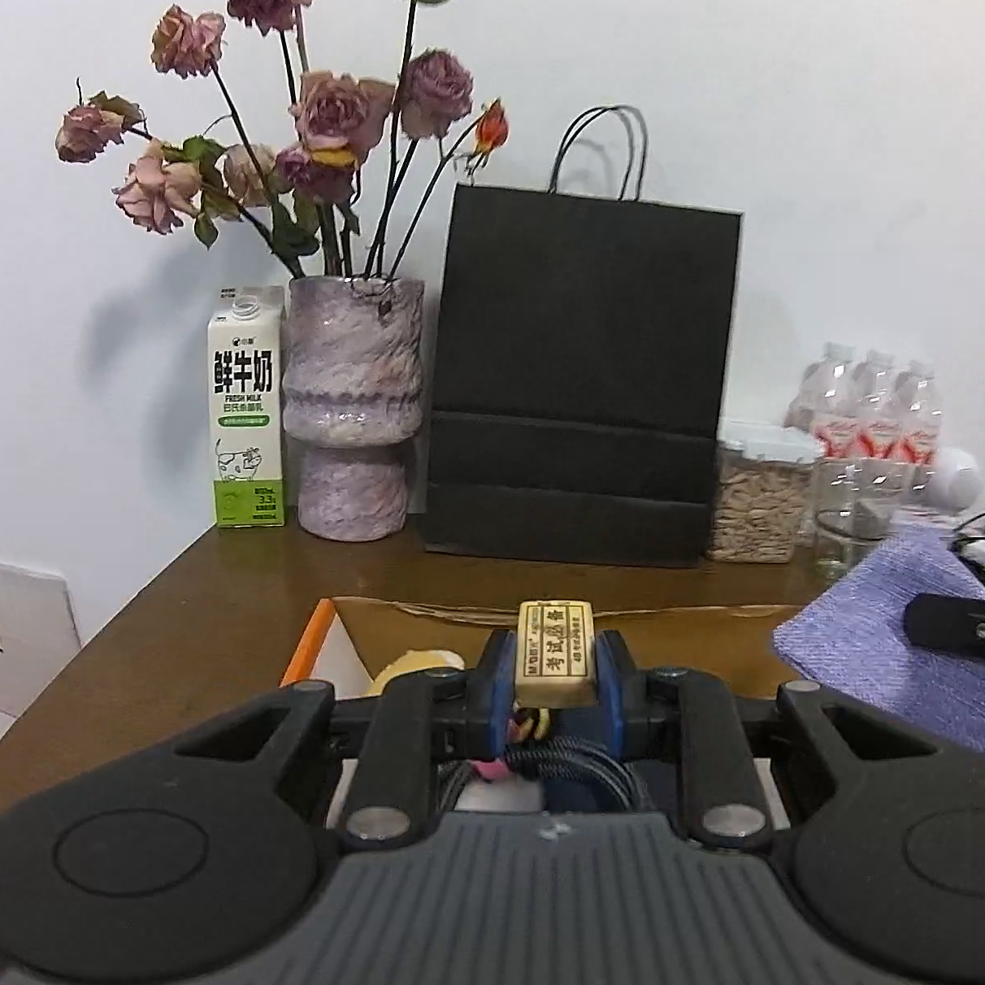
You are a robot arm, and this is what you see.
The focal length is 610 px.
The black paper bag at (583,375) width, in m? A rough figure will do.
0.25 meters

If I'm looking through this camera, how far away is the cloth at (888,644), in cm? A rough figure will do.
19 centimeters

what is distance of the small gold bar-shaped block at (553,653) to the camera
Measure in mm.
137 millimeters

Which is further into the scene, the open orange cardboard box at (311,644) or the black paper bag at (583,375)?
the black paper bag

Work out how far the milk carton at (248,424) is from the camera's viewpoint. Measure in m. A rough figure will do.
0.52 meters

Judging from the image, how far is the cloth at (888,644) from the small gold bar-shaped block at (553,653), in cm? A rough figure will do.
13 centimeters

